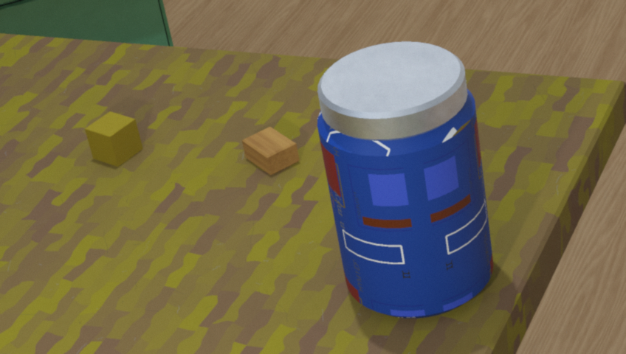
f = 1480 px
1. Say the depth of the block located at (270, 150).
84.6cm
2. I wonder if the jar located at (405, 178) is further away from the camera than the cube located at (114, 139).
nope
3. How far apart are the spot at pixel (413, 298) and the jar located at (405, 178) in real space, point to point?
6.9cm
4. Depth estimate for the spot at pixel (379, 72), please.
68.6cm
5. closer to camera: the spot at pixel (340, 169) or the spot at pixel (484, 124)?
the spot at pixel (340, 169)
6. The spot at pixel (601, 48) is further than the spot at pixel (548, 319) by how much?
61.6cm
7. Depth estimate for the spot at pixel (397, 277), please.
70.0cm
